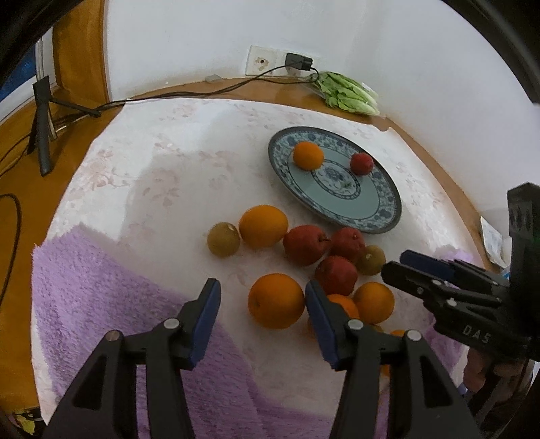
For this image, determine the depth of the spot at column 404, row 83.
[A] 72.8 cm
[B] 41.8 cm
[B] 41.8 cm

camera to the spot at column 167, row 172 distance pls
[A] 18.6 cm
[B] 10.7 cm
[A] 18.6 cm

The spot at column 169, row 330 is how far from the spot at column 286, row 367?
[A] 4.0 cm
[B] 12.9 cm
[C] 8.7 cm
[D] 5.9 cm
[C] 8.7 cm

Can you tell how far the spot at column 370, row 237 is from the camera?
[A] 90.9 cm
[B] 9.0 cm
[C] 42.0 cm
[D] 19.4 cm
[D] 19.4 cm

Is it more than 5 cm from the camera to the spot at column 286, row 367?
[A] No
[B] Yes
[B] Yes

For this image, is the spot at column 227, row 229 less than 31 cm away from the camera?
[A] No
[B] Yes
[B] Yes

